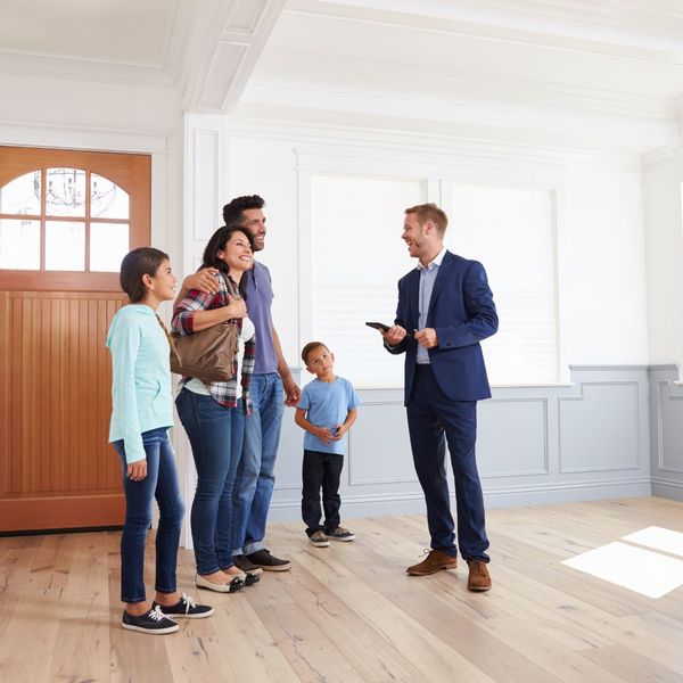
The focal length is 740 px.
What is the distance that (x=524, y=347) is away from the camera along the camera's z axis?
515 cm

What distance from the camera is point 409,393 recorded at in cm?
320

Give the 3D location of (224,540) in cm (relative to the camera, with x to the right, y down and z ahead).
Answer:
(-47, 79, 294)

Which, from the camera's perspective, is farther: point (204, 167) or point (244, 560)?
point (204, 167)

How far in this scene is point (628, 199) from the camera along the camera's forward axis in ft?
17.8

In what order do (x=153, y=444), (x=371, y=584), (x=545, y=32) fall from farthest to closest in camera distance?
(x=545, y=32)
(x=371, y=584)
(x=153, y=444)

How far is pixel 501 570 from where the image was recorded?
322cm

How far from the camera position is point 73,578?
318cm

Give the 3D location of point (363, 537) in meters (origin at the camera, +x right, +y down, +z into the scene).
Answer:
(0.12, 1.06, 3.97)

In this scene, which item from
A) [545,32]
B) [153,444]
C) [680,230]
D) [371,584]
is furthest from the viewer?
[680,230]

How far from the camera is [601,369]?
17.3ft

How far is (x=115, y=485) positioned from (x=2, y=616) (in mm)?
1662

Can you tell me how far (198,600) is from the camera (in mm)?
2779

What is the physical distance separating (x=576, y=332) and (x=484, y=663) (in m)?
3.51

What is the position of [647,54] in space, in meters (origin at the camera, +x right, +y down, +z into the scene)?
(1.67, -1.57, 4.02)

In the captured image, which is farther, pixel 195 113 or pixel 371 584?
pixel 195 113

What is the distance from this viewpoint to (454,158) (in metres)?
5.01

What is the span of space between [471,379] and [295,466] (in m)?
1.82

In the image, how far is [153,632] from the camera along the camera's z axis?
2408 mm

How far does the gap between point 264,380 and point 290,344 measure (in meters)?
1.52

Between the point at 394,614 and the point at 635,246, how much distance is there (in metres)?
3.81

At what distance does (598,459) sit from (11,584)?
153 inches

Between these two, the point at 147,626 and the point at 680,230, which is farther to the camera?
the point at 680,230
